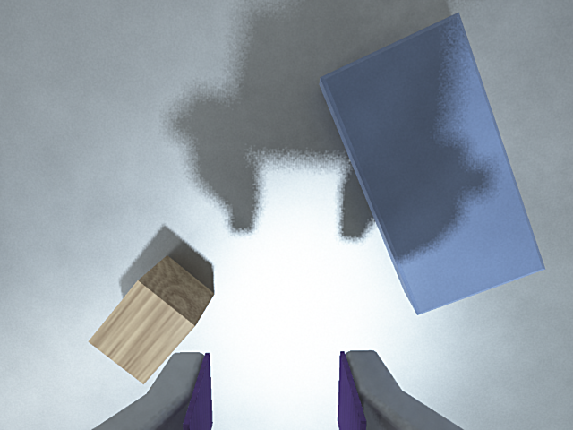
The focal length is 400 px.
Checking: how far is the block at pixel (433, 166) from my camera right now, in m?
0.137 metres
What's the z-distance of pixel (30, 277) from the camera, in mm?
185 millimetres
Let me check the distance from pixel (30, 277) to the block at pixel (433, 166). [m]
0.183 metres
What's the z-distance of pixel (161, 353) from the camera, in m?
0.154 metres
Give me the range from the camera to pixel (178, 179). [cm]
17.0 centimetres
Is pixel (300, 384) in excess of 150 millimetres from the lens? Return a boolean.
True
